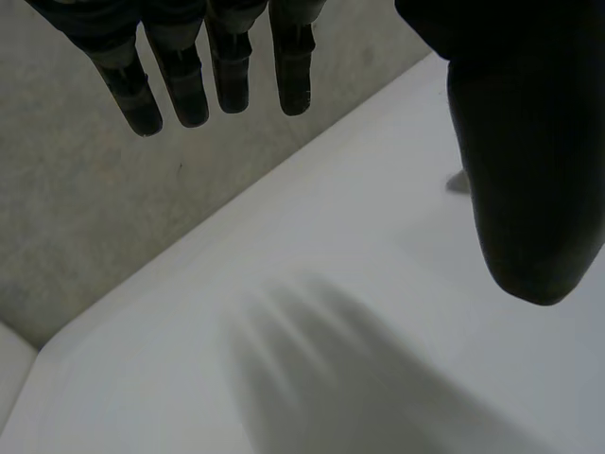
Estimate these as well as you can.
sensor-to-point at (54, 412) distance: 38 centimeters.
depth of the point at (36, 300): 58 centimeters.
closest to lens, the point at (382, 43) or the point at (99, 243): The point at (99, 243).
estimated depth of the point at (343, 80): 72 centimeters.
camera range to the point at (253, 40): 64 centimeters.
